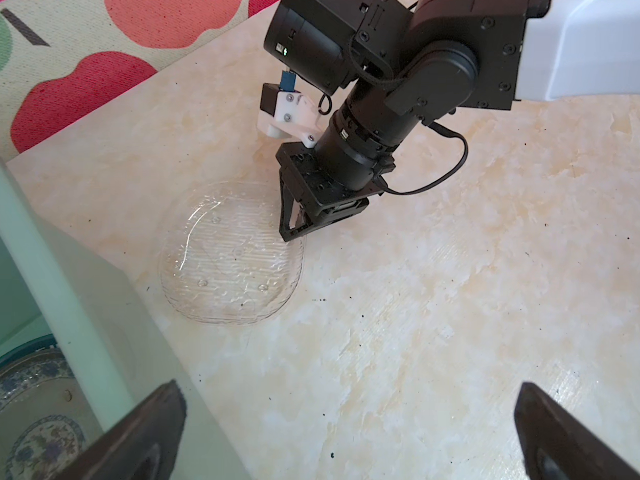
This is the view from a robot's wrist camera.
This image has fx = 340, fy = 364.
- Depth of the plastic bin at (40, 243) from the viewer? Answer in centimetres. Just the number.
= 17.5
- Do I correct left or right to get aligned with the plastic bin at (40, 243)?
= left
